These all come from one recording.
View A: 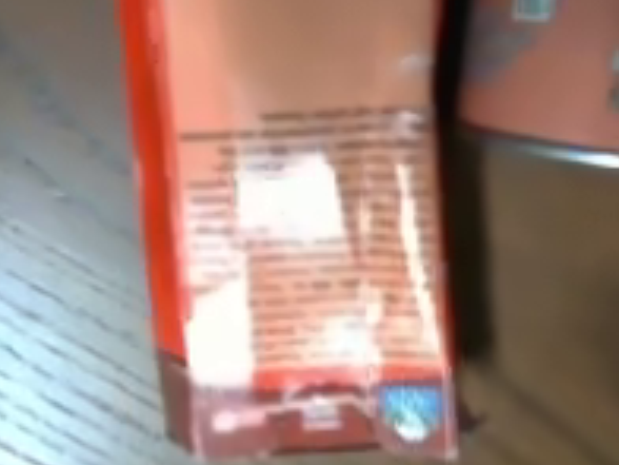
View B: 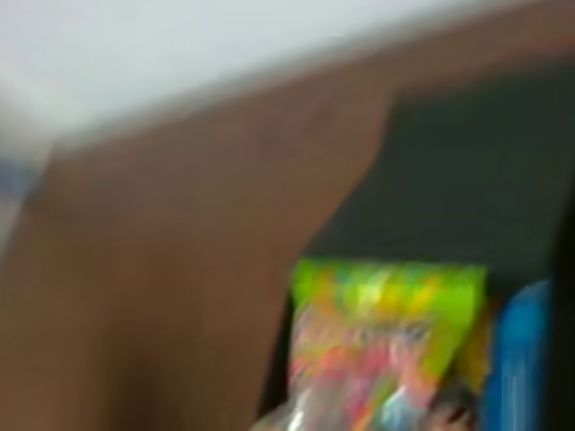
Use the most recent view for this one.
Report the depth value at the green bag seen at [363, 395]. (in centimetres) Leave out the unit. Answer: 36.2
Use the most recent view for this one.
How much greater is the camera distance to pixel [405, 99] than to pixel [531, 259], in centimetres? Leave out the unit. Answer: 25.2
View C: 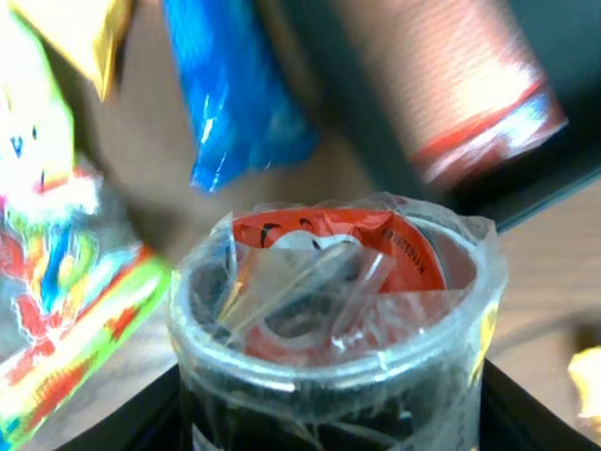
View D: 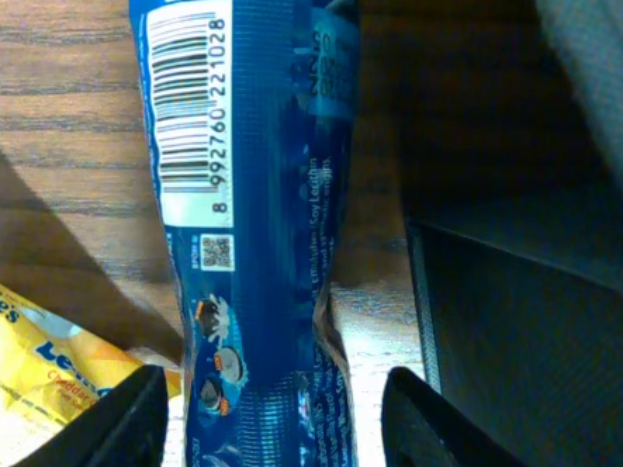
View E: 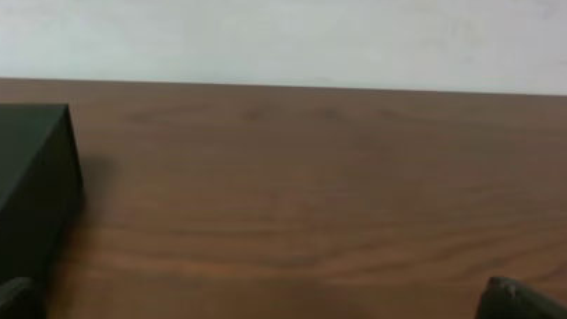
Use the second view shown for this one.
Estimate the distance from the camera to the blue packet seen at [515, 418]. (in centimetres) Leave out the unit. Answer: 33.5
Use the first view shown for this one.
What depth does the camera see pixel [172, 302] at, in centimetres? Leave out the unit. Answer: 21.7
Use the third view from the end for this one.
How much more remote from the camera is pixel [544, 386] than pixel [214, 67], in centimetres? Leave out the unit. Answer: 3.3
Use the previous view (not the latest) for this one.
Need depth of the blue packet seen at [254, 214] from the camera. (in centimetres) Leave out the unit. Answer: 7.2
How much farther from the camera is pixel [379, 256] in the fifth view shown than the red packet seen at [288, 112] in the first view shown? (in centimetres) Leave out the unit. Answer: 14.7
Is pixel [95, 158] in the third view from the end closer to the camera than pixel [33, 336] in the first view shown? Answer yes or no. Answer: Yes.
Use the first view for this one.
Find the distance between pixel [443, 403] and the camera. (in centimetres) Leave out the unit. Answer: 21.7
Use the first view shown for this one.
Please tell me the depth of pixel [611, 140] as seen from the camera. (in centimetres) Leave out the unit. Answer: 18.7
